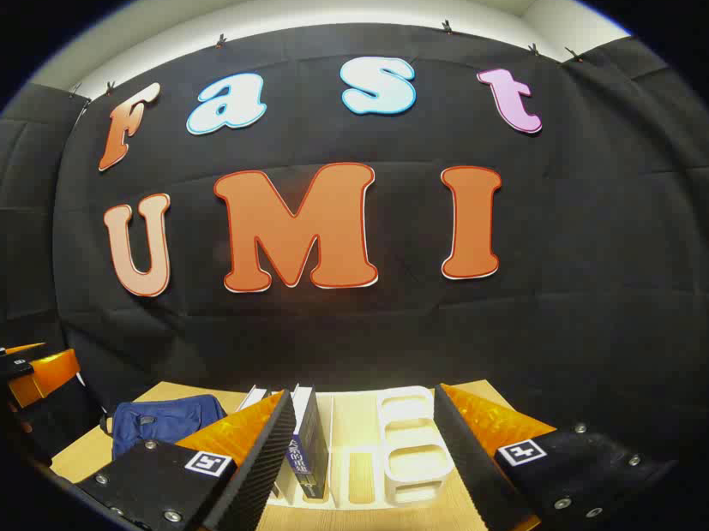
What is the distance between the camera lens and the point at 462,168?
64.4cm

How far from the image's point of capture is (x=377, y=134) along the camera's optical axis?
23.97 inches

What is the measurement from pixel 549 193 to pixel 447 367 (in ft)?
2.319

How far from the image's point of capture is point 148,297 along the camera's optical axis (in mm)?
636

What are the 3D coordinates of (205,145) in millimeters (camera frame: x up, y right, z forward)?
(346, -369, 553)

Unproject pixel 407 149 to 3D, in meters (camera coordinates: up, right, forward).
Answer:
(0.330, 0.133, 0.624)

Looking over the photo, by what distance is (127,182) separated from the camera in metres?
0.542

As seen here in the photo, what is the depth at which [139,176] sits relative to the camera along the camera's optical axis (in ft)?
1.783

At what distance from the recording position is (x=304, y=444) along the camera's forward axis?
322 millimetres

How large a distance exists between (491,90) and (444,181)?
447 mm

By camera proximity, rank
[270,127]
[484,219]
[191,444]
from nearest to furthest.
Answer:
[191,444]
[270,127]
[484,219]

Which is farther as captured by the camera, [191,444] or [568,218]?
[568,218]

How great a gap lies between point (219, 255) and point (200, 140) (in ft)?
1.137

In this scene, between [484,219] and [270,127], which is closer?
[270,127]

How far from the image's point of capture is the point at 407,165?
2.068 feet

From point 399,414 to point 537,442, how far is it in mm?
457

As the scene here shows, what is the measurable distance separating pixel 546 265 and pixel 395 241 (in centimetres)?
51.6

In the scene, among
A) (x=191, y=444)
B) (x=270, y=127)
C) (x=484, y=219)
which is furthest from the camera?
(x=484, y=219)

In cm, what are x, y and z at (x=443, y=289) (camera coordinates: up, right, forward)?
(-7.2, 23.5, 69.5)

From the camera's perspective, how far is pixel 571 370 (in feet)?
2.494

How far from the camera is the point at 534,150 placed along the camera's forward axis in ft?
2.190

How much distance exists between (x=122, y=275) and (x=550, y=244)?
1.333 meters
